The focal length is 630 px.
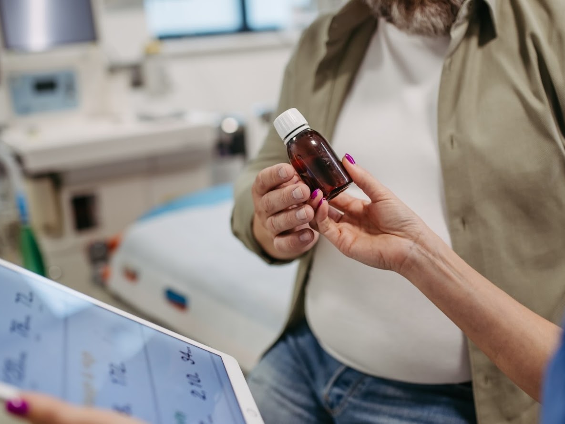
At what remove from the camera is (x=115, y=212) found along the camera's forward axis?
9.26ft

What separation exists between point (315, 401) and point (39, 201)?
1.88m

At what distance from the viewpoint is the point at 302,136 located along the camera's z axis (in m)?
0.83

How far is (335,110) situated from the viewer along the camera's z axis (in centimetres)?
106

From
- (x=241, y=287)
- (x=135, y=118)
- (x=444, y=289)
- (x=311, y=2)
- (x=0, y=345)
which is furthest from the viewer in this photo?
(x=311, y=2)

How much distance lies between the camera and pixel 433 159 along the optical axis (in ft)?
3.14

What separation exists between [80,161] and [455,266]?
2026 millimetres

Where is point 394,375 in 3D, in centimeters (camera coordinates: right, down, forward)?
(17, 25, 96)

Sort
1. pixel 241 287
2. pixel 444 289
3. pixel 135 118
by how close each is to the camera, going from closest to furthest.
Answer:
pixel 444 289 < pixel 241 287 < pixel 135 118

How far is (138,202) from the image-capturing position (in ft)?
9.44

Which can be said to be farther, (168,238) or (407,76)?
(168,238)

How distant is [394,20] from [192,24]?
3.16 metres

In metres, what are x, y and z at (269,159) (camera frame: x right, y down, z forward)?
(-0.02, -0.10, 1.15)

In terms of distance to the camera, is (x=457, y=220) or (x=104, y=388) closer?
(x=104, y=388)

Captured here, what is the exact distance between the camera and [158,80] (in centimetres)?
312

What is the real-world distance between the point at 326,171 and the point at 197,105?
10.4 ft

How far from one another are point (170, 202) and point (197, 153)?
1.34 ft

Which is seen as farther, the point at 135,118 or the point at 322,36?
the point at 135,118

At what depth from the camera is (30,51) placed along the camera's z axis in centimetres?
257

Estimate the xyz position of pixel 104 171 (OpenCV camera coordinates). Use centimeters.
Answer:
(-75, -17, 273)

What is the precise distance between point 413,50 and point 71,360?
0.71 metres

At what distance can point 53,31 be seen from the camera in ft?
8.73

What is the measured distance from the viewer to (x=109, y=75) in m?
2.84
